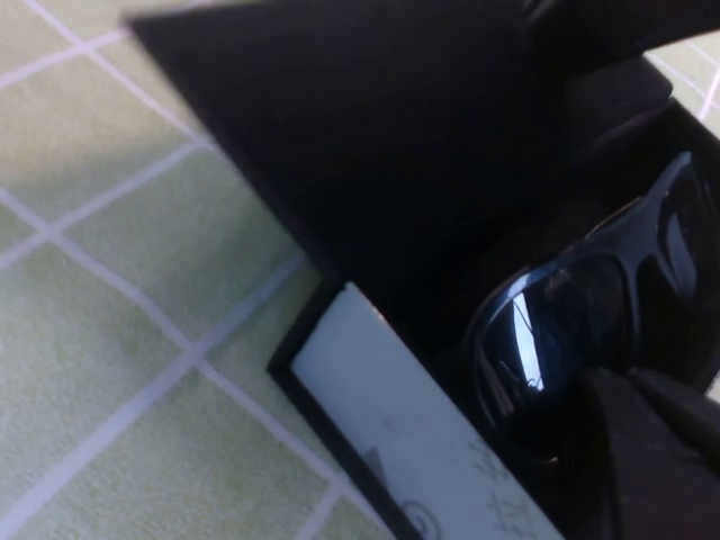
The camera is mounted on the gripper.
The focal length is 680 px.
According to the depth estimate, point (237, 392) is 13.6 cm from the camera.
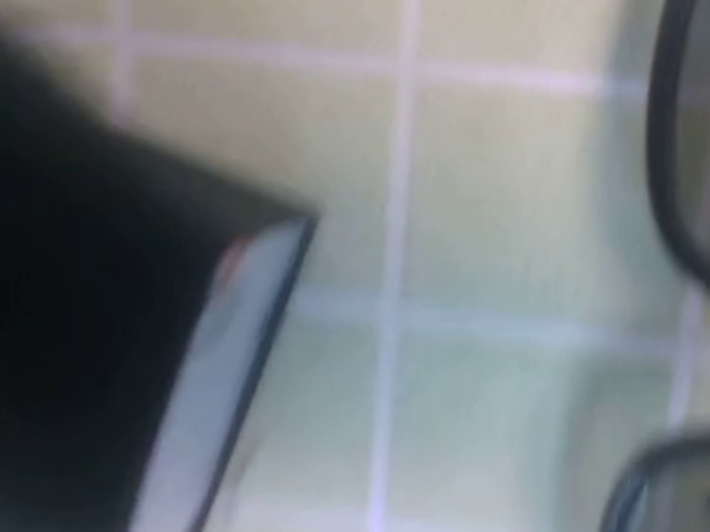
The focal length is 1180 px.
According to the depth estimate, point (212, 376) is 18.2 cm from the camera.
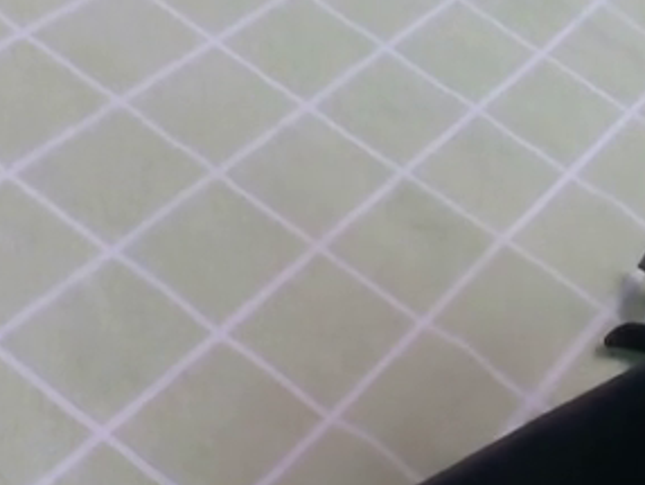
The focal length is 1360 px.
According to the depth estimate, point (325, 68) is 45.9 cm from the camera.
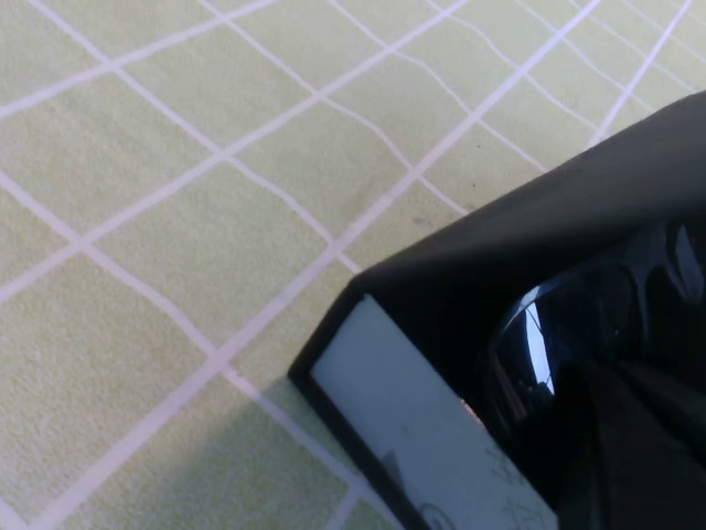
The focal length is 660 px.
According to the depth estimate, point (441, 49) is 25.1 cm from the camera.
